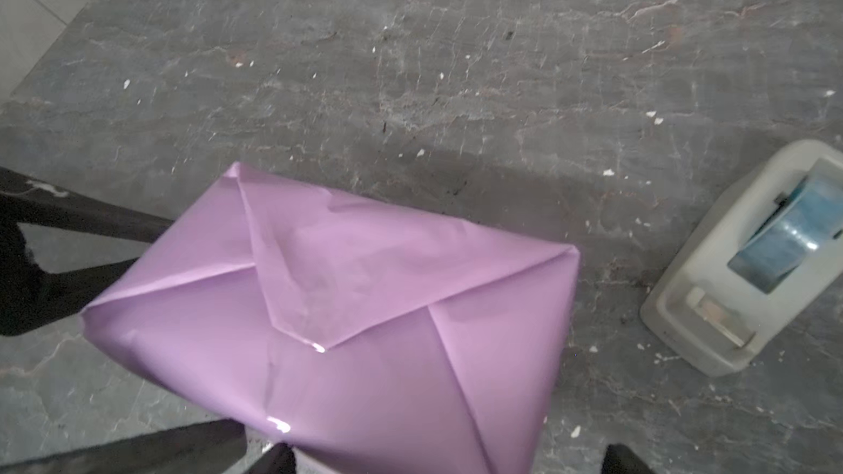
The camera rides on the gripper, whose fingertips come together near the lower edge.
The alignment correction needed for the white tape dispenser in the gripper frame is 0.154m to the right and 0.003m up.
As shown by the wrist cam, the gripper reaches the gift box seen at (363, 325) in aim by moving up.
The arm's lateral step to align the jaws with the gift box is 0.023m to the left.
